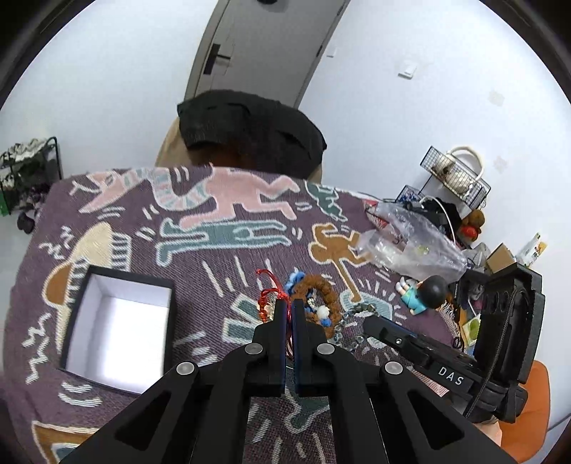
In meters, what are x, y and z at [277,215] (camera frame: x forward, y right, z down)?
(0.428, -0.020, -0.065)

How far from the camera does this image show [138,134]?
1131mm

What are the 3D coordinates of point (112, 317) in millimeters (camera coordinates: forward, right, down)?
(179, -197, 78)

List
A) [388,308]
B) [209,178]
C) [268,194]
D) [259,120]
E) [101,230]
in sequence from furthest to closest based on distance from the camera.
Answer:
[259,120] > [268,194] > [209,178] > [388,308] > [101,230]

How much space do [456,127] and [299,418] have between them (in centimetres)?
105.3

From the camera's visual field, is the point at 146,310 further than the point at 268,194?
No

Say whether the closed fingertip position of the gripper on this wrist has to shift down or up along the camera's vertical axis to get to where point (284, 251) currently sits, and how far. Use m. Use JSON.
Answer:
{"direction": "up", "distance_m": 0.030}

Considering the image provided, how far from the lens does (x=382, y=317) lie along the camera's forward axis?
180 millimetres

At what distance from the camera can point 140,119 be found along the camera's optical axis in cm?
106.2

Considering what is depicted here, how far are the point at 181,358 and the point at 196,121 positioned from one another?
0.544m

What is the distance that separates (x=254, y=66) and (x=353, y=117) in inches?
31.20

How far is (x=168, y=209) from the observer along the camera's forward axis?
13.03 inches

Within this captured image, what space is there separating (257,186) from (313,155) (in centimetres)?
29.1

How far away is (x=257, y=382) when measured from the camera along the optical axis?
67 mm

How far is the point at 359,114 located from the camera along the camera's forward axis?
1039 mm

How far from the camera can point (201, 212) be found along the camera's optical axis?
1.166 feet

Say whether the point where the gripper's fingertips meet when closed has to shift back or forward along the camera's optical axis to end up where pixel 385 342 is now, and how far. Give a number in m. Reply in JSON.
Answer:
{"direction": "forward", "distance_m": 0.033}

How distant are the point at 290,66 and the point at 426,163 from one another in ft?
4.144

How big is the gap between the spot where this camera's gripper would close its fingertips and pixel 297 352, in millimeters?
50

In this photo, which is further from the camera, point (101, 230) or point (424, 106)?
point (424, 106)

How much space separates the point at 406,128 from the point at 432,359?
41.86 inches

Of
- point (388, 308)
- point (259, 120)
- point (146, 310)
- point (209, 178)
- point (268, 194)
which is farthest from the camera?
point (259, 120)

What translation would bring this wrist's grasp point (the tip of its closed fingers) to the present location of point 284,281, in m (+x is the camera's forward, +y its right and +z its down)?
(0.188, -0.004, 0.013)

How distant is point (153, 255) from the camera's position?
10.30 inches

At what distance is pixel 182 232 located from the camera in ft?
1.013

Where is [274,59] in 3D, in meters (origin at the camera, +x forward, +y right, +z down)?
(1.124, -0.091, -1.338)
